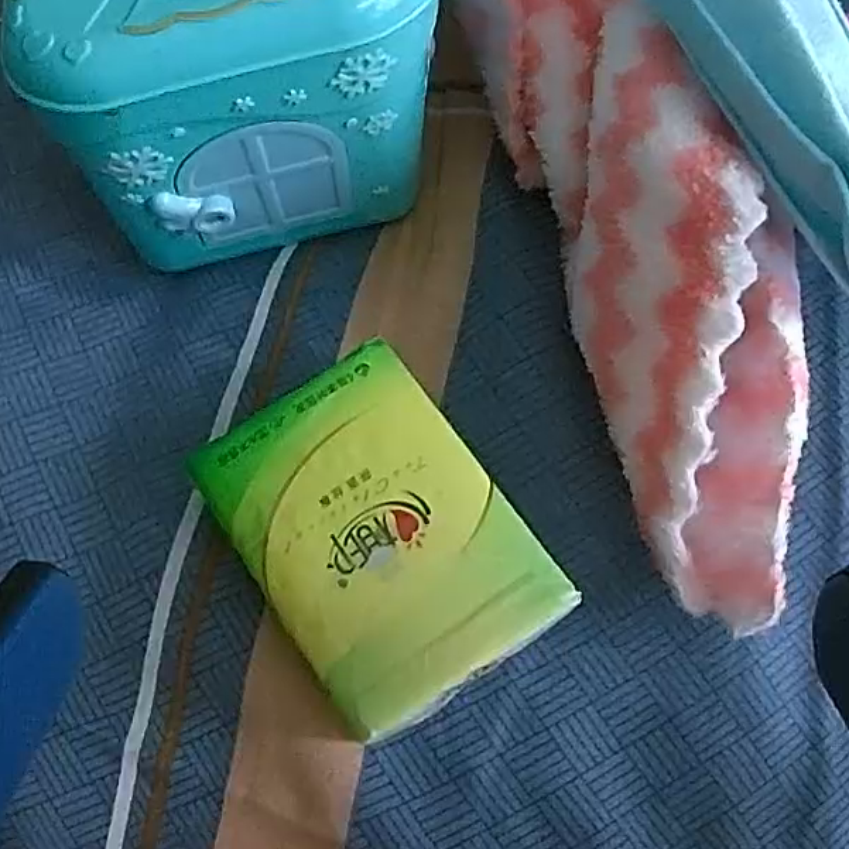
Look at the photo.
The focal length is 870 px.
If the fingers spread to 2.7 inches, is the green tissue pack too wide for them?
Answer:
no
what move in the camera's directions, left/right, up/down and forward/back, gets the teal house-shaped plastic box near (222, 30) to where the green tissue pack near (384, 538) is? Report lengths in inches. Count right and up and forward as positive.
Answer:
1.1, -3.6, 0.7
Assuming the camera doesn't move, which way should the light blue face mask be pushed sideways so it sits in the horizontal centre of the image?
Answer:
left
